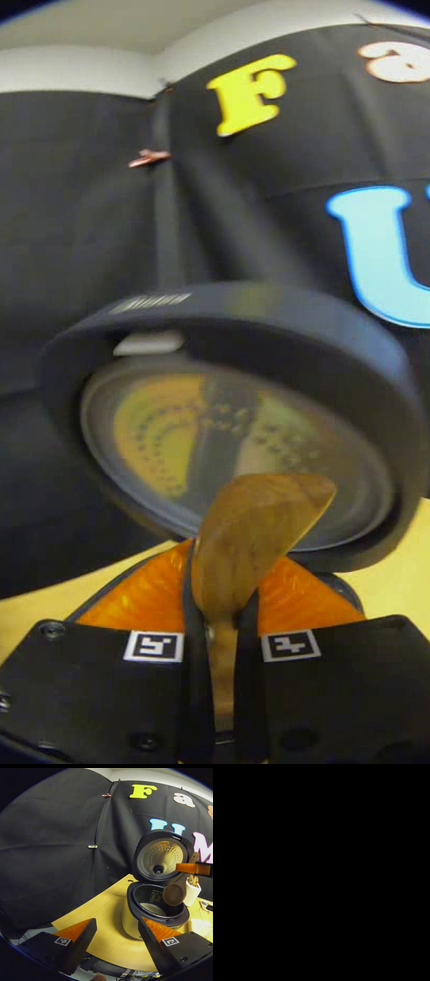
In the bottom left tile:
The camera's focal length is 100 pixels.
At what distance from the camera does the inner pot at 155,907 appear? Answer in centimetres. Roughly 37.9 centimetres from the viewpoint.
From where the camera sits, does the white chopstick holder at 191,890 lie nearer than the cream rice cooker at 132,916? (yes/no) No.
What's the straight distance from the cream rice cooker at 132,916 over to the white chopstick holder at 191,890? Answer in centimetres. I get 47.2 centimetres.
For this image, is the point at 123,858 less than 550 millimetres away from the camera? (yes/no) No.
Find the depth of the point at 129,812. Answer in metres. I'd estimate 0.731 metres.
